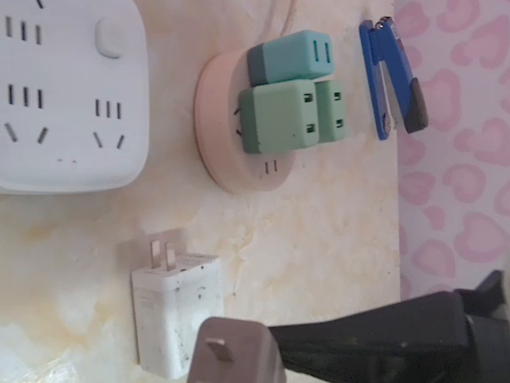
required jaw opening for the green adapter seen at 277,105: 5.0 cm
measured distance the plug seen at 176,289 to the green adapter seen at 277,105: 12.5 cm
